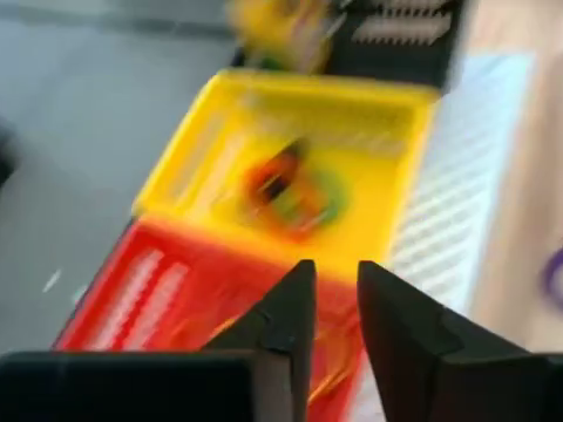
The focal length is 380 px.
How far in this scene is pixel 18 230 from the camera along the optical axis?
1841 mm

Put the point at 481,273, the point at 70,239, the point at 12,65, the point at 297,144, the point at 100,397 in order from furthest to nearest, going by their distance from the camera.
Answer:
the point at 12,65 > the point at 70,239 > the point at 481,273 > the point at 297,144 > the point at 100,397

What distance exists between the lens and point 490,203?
22.5 cm

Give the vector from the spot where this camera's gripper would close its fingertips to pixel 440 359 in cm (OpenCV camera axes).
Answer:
(0.7, 0.2, -5.3)

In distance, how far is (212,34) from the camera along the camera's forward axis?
79.66 inches

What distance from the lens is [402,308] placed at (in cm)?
7.3

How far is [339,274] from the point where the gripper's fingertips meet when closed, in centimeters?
7.1

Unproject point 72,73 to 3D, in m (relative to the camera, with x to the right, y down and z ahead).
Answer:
(-1.233, -0.815, 2.310)

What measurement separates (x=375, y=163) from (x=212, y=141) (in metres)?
0.117

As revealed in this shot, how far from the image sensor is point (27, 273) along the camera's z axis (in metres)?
1.689

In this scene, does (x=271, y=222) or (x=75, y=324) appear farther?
(x=271, y=222)

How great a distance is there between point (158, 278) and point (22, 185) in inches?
84.16

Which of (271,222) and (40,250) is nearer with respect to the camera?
(271,222)

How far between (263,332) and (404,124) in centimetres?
19.2

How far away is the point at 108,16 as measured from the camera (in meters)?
2.475

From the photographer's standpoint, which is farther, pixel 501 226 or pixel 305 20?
pixel 501 226

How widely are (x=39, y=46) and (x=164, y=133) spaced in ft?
4.892

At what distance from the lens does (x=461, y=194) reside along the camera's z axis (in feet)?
0.763

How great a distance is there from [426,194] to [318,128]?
8.5 cm

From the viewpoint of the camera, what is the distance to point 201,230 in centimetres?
21.4

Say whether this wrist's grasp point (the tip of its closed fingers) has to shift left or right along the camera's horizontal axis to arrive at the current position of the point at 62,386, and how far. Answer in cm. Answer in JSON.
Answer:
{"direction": "left", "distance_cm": 3.7}

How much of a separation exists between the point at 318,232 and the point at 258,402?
0.215 m

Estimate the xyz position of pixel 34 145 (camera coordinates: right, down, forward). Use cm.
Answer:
(-131.9, -34.9, 210.2)

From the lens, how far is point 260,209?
25.7cm

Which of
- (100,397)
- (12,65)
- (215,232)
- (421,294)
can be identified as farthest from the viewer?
(12,65)

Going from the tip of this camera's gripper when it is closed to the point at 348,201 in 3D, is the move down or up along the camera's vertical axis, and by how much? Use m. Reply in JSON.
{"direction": "up", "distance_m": 0.027}

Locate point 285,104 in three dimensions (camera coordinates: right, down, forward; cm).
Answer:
(0.3, -7.2, 26.0)
